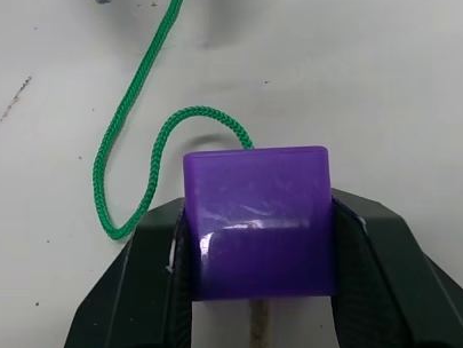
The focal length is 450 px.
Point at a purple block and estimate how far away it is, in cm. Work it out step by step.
Position in the image: (256, 204)
Endpoints: (256, 150), (262, 298)
Size in the image = √((262 − 256)² + (298 − 150)²) = 148 px
Physical size ≈ 2.7 cm
Depth = focal length × physical size / size in the image = 450 × 2.7 / 148 = 8.2 cm
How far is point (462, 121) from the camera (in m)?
0.117
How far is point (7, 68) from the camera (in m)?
0.129
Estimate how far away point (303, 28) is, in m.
0.129
